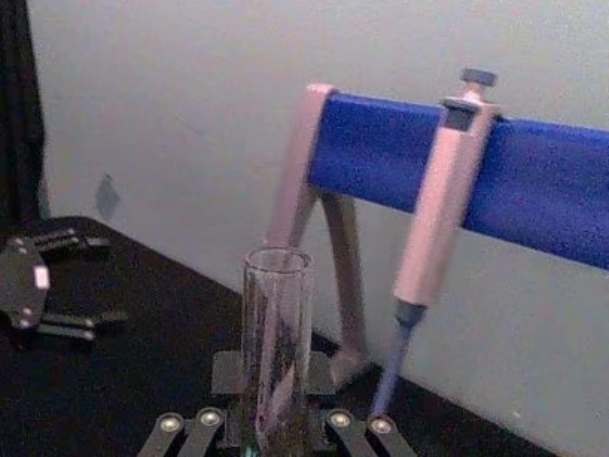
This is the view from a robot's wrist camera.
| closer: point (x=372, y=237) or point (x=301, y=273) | Point (x=301, y=273). |
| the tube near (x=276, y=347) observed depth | 14.0 cm. |
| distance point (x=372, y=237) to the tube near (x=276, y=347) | 43.0 cm. |
